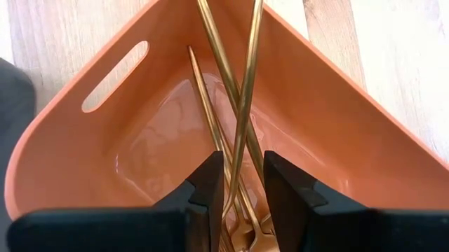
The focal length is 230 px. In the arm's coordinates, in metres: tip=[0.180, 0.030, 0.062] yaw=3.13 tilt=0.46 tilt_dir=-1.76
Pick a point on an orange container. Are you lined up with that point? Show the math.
Orange container: at (108, 157)
Where the gripper would land: (228, 158)
Error right in the picture ≈ -0.088 m
Error up in the picture ≈ 0.001 m
Picture right, in the arm's axes = (cos(yaw), sin(yaw)) = (cos(3.13), sin(3.13)) = (-1.000, 0.012)
Picture up, in the arm's axes = (-sin(yaw), cos(yaw)) = (-0.012, -1.000)
Move = error right · picture right + error up · picture up = -0.088 · (-1.000, 0.012) + 0.001 · (-0.012, -1.000) = (0.088, -0.002) m
Goal = tip + move = (0.180, 0.030) + (0.088, -0.002) = (0.268, 0.028) m
Distance to move = √(0.088² + (-0.002)²) = 0.088 m
Lined up (within 0.02 m)? 0.088 ≥ 0.02, so no
